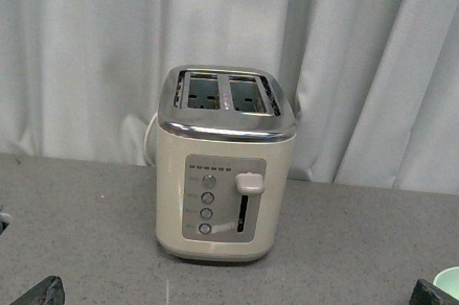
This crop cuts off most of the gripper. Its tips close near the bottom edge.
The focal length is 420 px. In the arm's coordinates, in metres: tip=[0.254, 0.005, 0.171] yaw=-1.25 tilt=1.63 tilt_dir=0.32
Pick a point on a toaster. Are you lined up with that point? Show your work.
Toaster: pixel (226, 117)
Spot straight below the gripper: below the image
Gap right in the image: about 0.025 m
Gap up in the image: about 0.349 m
Image right, in the arm's axes = (cos(yaw), sin(yaw)) = (cos(-1.25), sin(-1.25)) = (0.315, -0.949)
Image up, in the arm's axes = (-sin(yaw), cos(yaw)) = (0.949, 0.315)
Move = gap right * image right + gap up * image up = 0.025 * (0.315, -0.949) + 0.349 * (0.949, 0.315) = (0.339, 0.086) m
Target = tip + move = (0.254, 0.005) + (0.339, 0.086) = (0.593, 0.091) m
Length of the move = sqrt(0.339^2 + 0.086^2) = 0.350 m
Lined up (within 0.02 m)? 0.350 >= 0.02, so no
